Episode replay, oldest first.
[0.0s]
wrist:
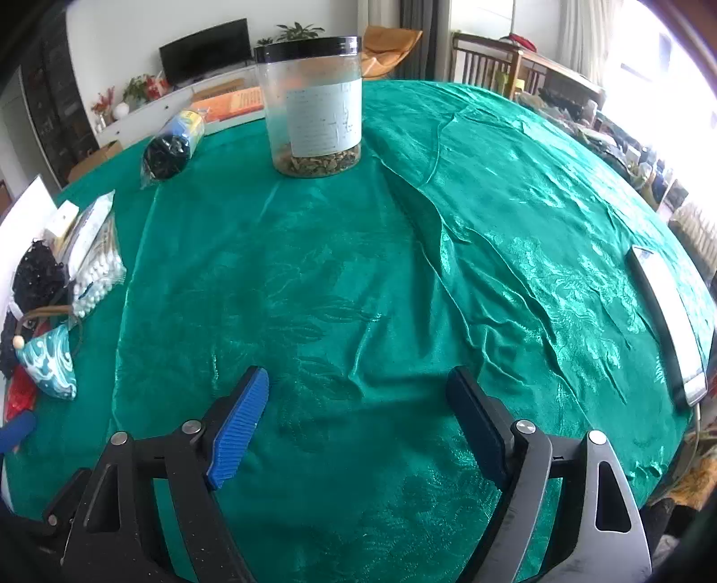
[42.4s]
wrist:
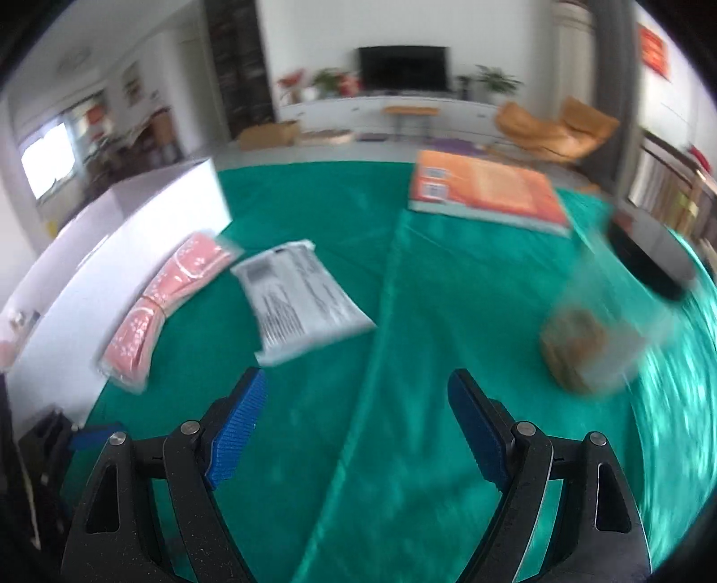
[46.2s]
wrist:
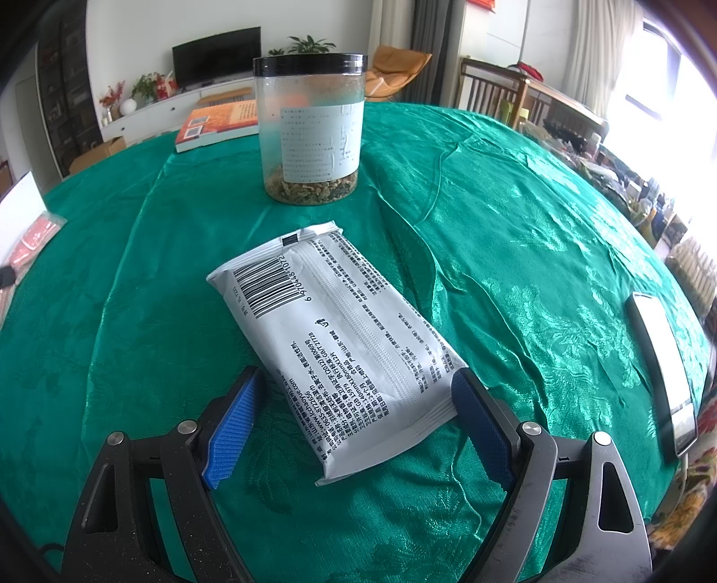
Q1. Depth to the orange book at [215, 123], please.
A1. Close to 12.2 inches.

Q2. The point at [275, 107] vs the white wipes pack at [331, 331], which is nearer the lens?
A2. The white wipes pack at [331, 331] is closer to the camera.

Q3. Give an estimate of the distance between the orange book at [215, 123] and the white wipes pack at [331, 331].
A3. Roughly 15.1 inches.

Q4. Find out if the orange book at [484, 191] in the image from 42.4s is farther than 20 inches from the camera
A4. no

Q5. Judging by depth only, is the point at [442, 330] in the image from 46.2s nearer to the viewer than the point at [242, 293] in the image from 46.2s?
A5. no

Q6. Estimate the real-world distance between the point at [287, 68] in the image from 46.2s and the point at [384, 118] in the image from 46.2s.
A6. Looks like 12.4 inches.

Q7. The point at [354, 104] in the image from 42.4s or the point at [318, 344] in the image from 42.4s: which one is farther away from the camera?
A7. The point at [354, 104] in the image from 42.4s is further away.

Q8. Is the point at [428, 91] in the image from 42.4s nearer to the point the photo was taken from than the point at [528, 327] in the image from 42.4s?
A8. no

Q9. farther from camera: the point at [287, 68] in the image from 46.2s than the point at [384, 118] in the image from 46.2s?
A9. no

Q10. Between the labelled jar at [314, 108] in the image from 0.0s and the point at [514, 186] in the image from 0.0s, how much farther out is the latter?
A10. Close to 1.9 inches.

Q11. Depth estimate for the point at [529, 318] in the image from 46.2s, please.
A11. I'd estimate 5.8 inches.

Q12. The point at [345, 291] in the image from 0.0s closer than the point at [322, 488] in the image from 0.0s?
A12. no

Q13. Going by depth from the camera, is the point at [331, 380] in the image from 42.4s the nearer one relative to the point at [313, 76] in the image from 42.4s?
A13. yes

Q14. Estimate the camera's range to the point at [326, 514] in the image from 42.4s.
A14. Roughly 4.7 inches from the viewpoint.

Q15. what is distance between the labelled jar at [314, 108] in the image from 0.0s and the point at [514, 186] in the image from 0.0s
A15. Somewhere around 7.4 inches.

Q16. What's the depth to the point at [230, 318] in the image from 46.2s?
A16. Somewhere near 5.5 inches.

